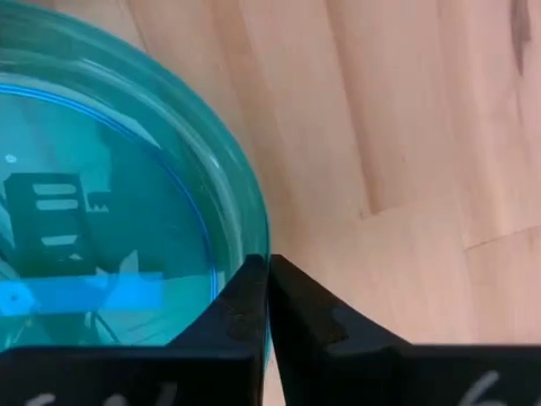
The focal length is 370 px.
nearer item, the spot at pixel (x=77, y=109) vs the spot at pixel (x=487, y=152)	the spot at pixel (x=77, y=109)
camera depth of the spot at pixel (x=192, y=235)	4 inches
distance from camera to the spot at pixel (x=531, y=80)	5 inches
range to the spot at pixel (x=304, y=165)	5 inches
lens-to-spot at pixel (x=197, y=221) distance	4 inches
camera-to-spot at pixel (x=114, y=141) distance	4 inches
